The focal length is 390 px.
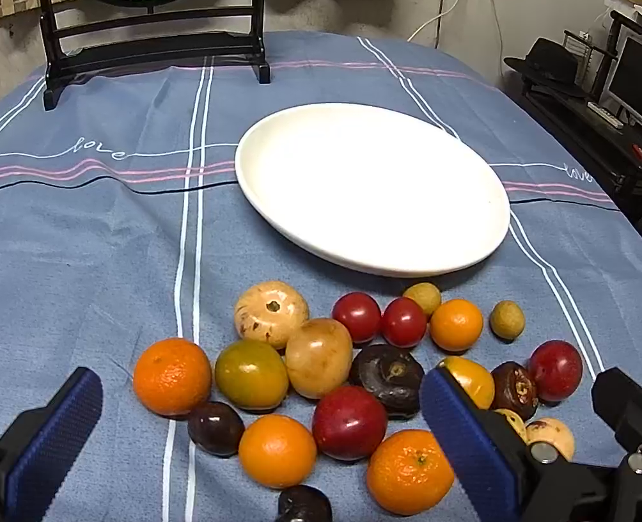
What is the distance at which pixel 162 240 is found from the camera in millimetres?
279

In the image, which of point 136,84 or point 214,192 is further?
point 136,84

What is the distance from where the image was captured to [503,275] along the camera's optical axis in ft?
1.010

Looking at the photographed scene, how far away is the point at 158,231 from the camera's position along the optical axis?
284 millimetres

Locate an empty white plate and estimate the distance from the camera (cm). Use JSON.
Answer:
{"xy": [372, 187], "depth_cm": 36.9}

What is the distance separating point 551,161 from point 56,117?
2.255 feet

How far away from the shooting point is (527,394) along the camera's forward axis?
0.218 metres

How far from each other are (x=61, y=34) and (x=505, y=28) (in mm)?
1433

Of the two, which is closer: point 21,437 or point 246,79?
point 21,437

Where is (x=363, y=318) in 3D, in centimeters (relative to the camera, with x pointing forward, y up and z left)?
(24.2, -3.5, -2.7)

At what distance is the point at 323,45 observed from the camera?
0.669m

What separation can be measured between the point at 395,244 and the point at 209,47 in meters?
0.460

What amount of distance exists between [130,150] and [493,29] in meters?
1.394

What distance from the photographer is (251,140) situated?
1.167ft

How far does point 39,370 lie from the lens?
0.196 meters

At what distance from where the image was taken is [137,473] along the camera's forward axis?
16.8 centimetres

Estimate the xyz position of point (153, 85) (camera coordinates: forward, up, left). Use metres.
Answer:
(0.497, 0.260, 0.237)

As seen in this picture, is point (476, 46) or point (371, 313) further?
point (476, 46)
